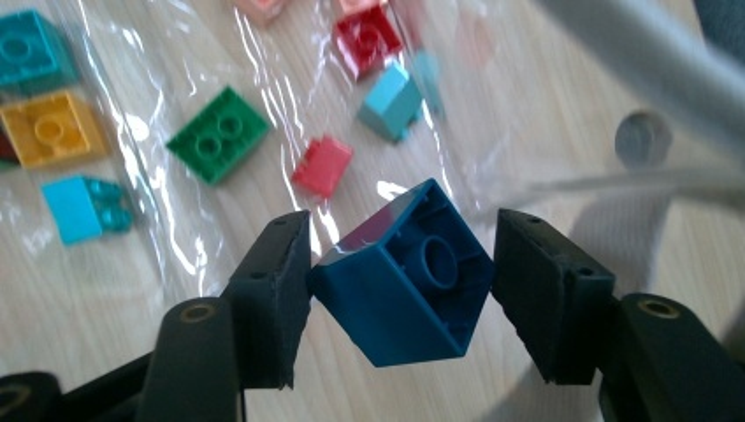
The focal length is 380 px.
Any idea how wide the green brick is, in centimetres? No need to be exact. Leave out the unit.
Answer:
3
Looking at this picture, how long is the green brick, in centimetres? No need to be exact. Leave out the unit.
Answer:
5
